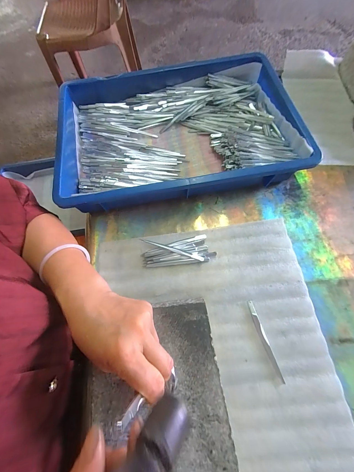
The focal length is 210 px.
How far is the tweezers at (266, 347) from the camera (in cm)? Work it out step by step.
Edge pixels: (248, 301), (282, 384)
Physical size parallel to the image plane ≈ 12.6 cm
Size in pixels = sqrt((282 - 248)^2 + (384 - 301)^2) = 90 px
Depth = focal length * physical size / size in pixels = 210 * 12.6 / 90 = 29.4 cm
